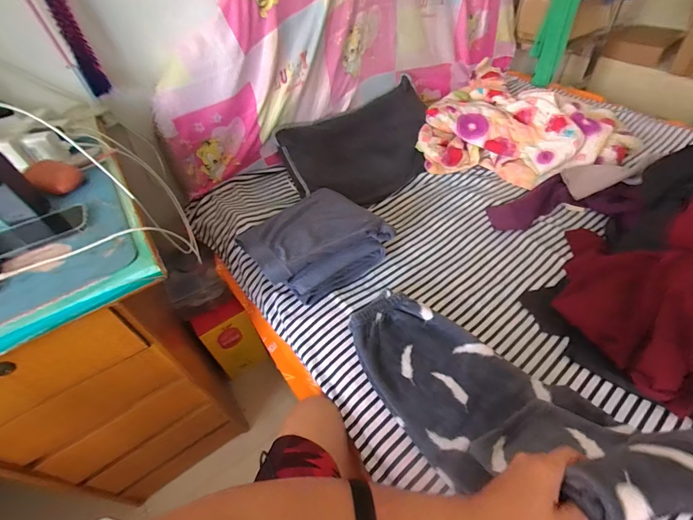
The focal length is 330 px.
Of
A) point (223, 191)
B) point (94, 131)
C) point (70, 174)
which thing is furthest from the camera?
point (223, 191)

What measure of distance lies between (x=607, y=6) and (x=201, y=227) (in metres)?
1.852

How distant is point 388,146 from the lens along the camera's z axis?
110.1 cm

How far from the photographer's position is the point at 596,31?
4.855ft

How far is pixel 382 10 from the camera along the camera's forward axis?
1057 millimetres

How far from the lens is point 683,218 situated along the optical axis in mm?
666

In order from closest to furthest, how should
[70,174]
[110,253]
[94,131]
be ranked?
[110,253] < [70,174] < [94,131]

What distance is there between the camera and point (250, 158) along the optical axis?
3.492ft

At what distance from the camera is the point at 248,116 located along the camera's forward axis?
1.001 m

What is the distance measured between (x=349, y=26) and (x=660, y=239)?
98.2cm

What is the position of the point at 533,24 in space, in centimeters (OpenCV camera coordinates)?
(83.1, -104.2, 148.3)

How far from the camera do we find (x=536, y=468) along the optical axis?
347mm

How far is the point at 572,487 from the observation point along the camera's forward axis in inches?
12.98

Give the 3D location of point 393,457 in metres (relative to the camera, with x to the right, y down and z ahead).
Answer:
(0.081, 0.343, 0.581)

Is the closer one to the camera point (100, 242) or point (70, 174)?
point (100, 242)

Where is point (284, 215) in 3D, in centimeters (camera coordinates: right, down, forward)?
(-15.9, -11.2, 85.3)

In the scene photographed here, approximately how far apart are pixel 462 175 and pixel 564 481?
3.085 feet

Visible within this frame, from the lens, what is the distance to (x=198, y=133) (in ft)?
3.102

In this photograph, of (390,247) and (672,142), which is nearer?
(390,247)

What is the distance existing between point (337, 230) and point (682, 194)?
73.2cm

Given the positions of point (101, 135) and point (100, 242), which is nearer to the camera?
point (100, 242)

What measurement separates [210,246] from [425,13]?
1.057 m

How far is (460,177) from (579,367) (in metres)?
0.661
